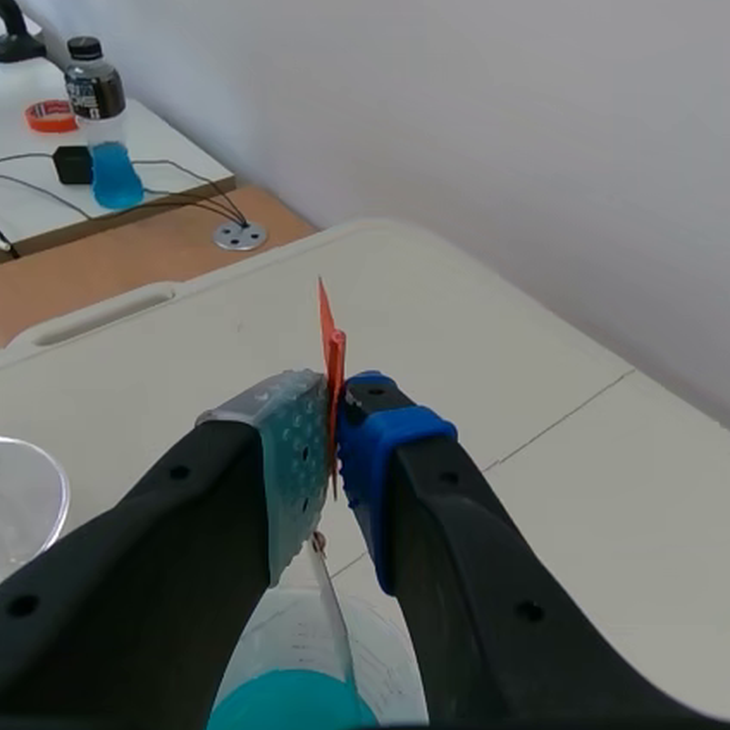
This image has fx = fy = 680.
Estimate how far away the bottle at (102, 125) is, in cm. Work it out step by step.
True size ≈ 22.5 cm
Edges: (83, 37), (121, 207)
Apparent size = √((121 − 83)² + (207 − 37)²) = 174 px
Distance from the camera = focal length × true size ÷ apparent size = 680 × 22.5 ÷ 174 = 87.9 cm
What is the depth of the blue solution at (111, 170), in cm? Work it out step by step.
True size ≈ 9.0 cm
Edges: (103, 144), (124, 207)
Apparent size = √((124 − 103)² + (207 − 144)²) = 66 px
Distance from the camera = focal length × true size ÷ apparent size = 680 × 9.0 ÷ 66 = 92.7 cm
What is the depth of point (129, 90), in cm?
127.7
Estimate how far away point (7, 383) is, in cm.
42.6
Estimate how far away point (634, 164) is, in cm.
56.4
